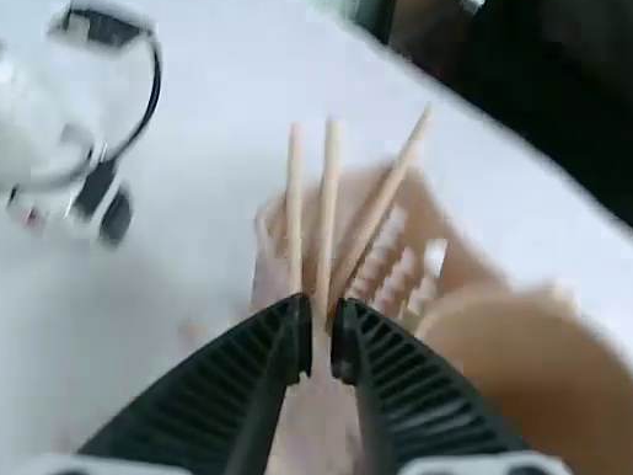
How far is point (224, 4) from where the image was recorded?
1.603 ft

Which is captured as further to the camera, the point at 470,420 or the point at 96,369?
the point at 96,369

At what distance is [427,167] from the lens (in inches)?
17.28

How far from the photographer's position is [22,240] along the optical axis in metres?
0.357

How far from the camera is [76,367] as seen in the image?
1.059 feet

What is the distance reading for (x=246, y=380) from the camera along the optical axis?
0.103 metres

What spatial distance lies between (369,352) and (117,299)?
272mm

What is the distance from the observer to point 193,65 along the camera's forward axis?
1.486ft

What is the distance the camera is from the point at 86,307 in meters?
0.341

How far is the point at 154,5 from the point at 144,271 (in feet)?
0.821

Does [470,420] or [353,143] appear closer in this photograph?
[470,420]

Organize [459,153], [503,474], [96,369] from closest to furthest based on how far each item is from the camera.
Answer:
[503,474], [96,369], [459,153]

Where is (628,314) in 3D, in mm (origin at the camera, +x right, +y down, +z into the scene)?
(221, 54, 399)

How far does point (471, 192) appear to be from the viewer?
1.422 feet

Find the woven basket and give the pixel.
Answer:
(404, 262)

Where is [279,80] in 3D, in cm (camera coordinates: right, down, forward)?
(-3.1, -13.1, 46.1)

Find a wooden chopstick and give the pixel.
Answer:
(328, 201)

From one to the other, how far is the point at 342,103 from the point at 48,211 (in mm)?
253

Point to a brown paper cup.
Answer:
[548, 387]
